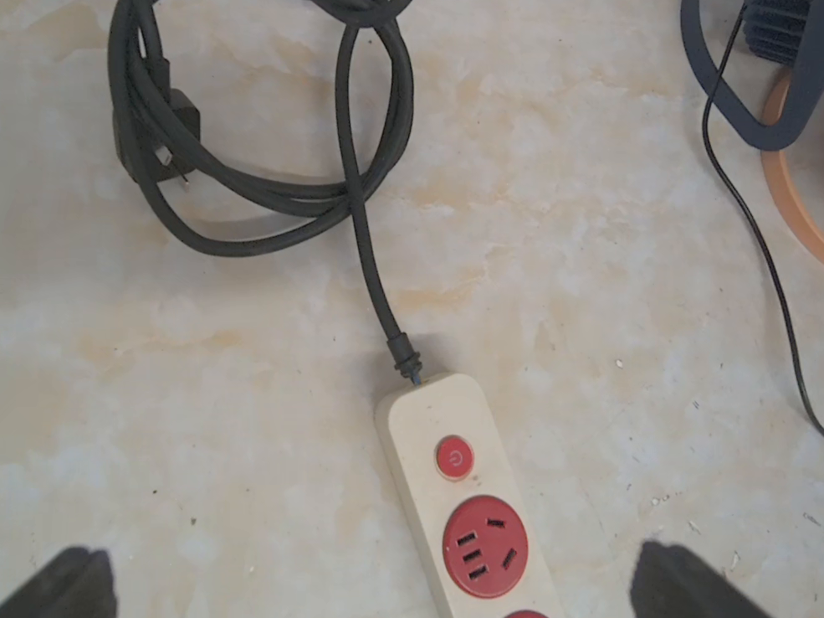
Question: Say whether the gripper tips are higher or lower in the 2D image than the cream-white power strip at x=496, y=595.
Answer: In the 2D image, the gripper tips appear higher than the cream-white power strip at x=496, y=595.

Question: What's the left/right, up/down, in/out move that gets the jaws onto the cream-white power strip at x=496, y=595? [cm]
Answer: Seen from the gripper's frame, the fingertips reach the cream-white power strip by moving 5.7 centimetres to the right, 13.3 centimetres down and 7.8 centimetres forward.

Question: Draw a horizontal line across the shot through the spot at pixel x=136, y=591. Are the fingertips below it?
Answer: No.

